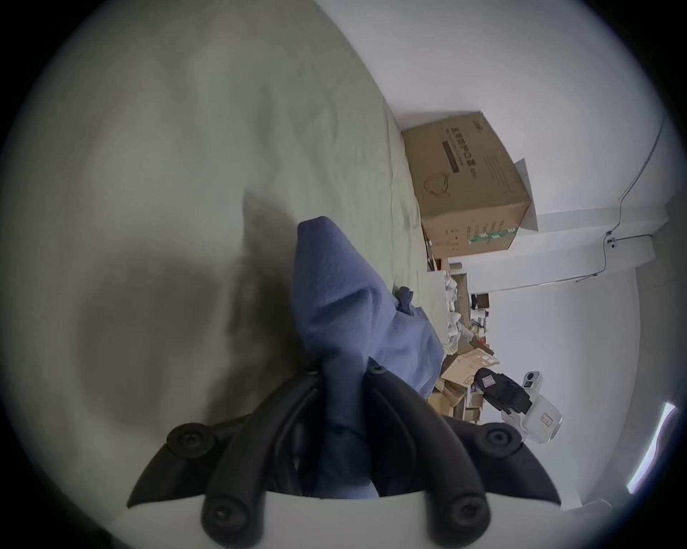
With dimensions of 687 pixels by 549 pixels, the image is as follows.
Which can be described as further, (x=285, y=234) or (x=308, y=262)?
(x=285, y=234)

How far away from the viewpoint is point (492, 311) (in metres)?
2.468

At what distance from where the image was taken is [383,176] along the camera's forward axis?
1.114ft

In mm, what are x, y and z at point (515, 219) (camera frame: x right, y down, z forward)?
(758, -248, 671)

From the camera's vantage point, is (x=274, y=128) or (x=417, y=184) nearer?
(x=274, y=128)

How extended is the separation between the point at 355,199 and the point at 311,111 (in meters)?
0.106

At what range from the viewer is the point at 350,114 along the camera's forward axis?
0.813ft

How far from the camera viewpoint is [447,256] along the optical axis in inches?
44.14

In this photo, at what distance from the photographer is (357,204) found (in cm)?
21.7

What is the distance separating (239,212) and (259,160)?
0.039 meters

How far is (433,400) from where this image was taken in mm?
1121

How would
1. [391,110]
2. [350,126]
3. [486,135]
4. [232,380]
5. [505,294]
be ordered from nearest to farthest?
[232,380] < [350,126] < [486,135] < [391,110] < [505,294]

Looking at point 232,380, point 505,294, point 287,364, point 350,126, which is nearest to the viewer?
point 232,380

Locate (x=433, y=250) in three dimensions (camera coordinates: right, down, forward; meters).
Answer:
(0.499, -0.142, 1.054)

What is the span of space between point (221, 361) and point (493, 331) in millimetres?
3350

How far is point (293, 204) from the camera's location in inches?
4.95

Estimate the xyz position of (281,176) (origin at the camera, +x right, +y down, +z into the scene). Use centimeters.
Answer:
(-4.0, -6.4, 11.7)

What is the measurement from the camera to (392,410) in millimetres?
61

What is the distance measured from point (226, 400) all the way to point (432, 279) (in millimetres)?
759

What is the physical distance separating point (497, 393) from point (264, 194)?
1.345 ft

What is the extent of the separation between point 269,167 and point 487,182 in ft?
2.950

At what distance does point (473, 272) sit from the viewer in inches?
100.76

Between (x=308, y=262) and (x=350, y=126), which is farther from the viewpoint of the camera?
(x=350, y=126)
